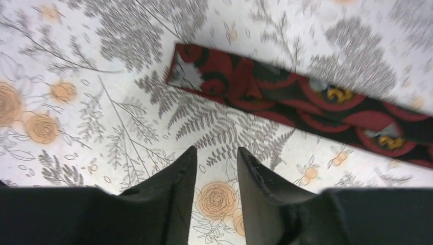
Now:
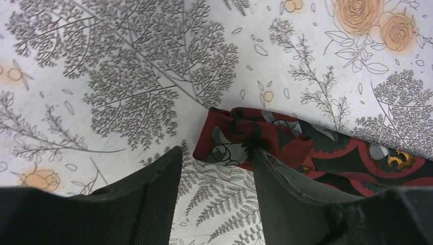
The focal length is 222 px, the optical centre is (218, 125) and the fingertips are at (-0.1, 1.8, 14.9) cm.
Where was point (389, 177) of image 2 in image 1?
[332, 109]
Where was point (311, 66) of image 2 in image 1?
[268, 12]
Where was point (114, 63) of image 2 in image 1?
[119, 7]
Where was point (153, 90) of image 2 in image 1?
[145, 27]
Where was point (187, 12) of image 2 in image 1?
out of view
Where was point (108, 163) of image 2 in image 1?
[111, 81]
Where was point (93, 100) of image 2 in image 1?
[103, 33]
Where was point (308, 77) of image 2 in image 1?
[265, 21]
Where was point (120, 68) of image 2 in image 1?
[123, 11]
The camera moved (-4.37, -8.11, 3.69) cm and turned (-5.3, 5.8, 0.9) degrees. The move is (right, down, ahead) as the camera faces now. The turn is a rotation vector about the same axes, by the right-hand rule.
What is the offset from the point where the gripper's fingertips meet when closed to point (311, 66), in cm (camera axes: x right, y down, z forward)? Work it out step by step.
Same point in image 1: (268, 12)
Lens distortion: small
Without the rotation = (268, 12) rotated by (5.3, -5.8, -0.9) degrees = (245, -14)
Shift in y = -14 - 66 = -80 px
Pixels from centre = -14 - 125 = -139 px
Depth = (focal length * move down - pixels from centre * move ahead) / shift = (222 * (-8.11) - (-139) * 3.69) / (-80) = (-1800.42 - (-512.91)) / (-80) = -1287.51 / (-80) = 16.1 cm
Right of the camera = (x - centre x) * depth / focal length = (311 - 218) * 16.1 / 222 = 6.7 cm
Down from the camera = (y - centre y) * depth / focal length = (66 - 125) * 16.1 / 222 = -4.3 cm
From the fingertips = (right, down, depth) - fingertips = (6.7, -4.3, 16.1) - (-0.1, 1.8, 14.9) = (6.8, -6.1, 1.2) cm
Between the fingers? no
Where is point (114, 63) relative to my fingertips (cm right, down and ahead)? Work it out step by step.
Same point in image 1: (119, 7)
Lens distortion: small
Without the rotation = (119, 7) rotated by (5.3, -5.8, -0.9) degrees = (82, -26)
Shift in y = -26 - 63 = -89 px
Pixels from centre = -26 - 125 = -151 px
Depth = (focal length * move down - pixels from centre * move ahead) / shift = (222 * (-8.11) - (-151) * 3.69) / (-89) = (-1800.42 - (-557.19)) / (-89) = -1243.23 / (-89) = 14.0 cm
Right of the camera = (x - centre x) * depth / focal length = (114 - 218) * 14.0 / 222 = -6.6 cm
Down from the camera = (y - centre y) * depth / focal length = (63 - 125) * 14.0 / 222 = -3.9 cm
From the fingertips = (right, down, depth) - fingertips = (-6.6, -3.9, 14.0) - (-0.1, 1.8, 14.9) = (-6.5, -5.7, -0.9) cm
Between the fingers? no
